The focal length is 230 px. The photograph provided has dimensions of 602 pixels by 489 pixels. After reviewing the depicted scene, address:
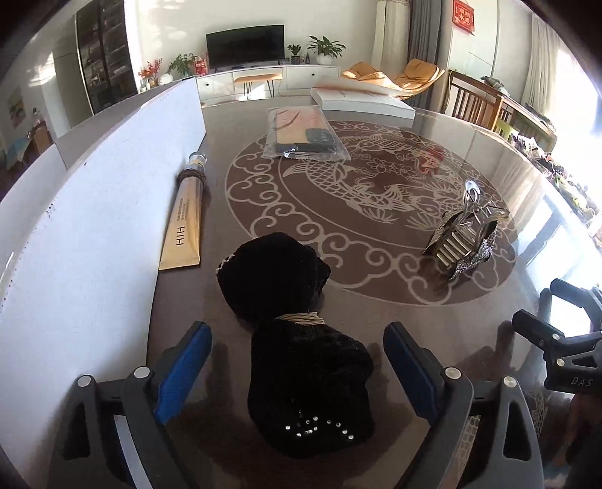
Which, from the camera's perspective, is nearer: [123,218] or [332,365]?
[332,365]

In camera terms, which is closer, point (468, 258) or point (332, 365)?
point (332, 365)

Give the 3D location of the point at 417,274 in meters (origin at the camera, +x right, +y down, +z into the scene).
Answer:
(0.090, 0.010, 0.154)

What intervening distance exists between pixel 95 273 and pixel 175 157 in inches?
6.40

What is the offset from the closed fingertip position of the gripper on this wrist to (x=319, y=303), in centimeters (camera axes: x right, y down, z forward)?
(1.5, -0.8, 1.1)

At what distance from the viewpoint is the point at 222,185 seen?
21.8cm

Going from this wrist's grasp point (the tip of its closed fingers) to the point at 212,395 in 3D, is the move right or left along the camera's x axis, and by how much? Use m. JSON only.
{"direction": "left", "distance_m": 0.046}

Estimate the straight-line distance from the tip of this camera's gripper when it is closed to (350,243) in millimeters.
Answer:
75

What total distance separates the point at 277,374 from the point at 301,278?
0.161 feet

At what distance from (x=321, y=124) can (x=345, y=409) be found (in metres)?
0.33

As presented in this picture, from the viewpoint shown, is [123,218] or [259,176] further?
[259,176]

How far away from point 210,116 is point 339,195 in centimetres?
36.0

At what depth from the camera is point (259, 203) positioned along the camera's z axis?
0.20 meters

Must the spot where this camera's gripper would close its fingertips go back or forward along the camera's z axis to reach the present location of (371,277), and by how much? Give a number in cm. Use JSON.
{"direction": "forward", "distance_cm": 2.2}

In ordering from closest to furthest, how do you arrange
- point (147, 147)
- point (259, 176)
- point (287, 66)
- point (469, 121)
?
1. point (147, 147)
2. point (259, 176)
3. point (469, 121)
4. point (287, 66)

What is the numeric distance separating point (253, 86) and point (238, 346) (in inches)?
109.58

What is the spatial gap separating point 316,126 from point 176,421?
34.7cm

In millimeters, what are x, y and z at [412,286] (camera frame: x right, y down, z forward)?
(83, 18, 148)

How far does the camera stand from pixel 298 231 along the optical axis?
17.8cm

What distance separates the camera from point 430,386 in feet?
0.20

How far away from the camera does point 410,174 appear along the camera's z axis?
236 millimetres

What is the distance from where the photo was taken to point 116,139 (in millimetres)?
93

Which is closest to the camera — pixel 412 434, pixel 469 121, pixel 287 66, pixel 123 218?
pixel 412 434

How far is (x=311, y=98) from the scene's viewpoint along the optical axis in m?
0.44

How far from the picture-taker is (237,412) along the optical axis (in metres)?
0.10

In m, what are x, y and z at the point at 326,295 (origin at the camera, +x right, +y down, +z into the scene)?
(0.020, 0.022, 0.145)

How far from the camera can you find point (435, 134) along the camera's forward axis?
345 millimetres
